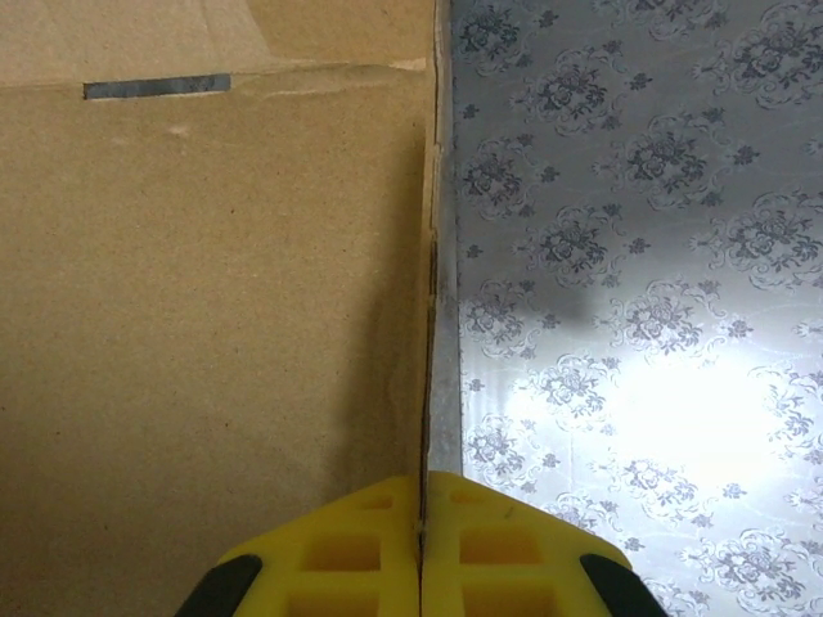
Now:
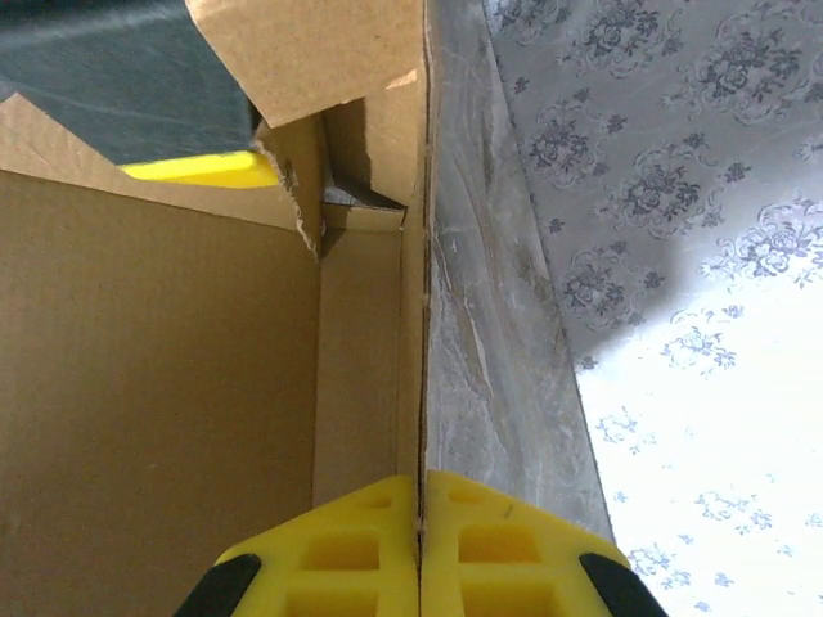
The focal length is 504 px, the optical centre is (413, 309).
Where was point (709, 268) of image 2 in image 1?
[599, 321]
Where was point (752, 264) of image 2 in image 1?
[634, 326]
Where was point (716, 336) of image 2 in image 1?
[592, 381]
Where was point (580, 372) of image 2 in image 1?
[466, 392]
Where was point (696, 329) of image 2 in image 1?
[577, 372]
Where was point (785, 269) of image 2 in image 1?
[657, 335]
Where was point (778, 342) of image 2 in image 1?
[639, 395]
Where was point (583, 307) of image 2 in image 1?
[482, 333]
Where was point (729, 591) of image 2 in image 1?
hidden
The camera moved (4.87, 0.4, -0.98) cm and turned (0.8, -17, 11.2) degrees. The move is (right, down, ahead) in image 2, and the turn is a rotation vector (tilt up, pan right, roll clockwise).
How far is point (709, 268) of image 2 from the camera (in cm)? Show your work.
Match in image 1: (599, 321)
Lens distortion: small
With the camera's turn undone = (599, 321) rotated by (-0.8, 17, -11.2) degrees = (794, 272)
Parallax in x = 794 - 709 = 85 px
Pixels from centre = 794 - 413 = 381 px
Depth = (focal length * move right - pixels from centre * move ahead) / parallax = (504 * 4.87 - 381 * (-0.98)) / 85 = (2454.48 - (-373.38)) / 85 = 2827.86 / 85 = 33.3 cm
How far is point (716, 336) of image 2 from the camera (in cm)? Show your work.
Match in image 1: (592, 381)
Lens distortion: small
With the camera's turn undone = (592, 381) rotated by (-0.8, 17, -11.2) degrees = (801, 343)
Parallax in x = 801 - 716 = 85 px
Pixels from centre = 801 - 413 = 388 px
Depth = (focal length * move right - pixels from centre * move ahead) / parallax = (504 * 4.87 - 388 * (-0.98)) / 85 = (2454.48 - (-380.24)) / 85 = 2834.72 / 85 = 33.3 cm
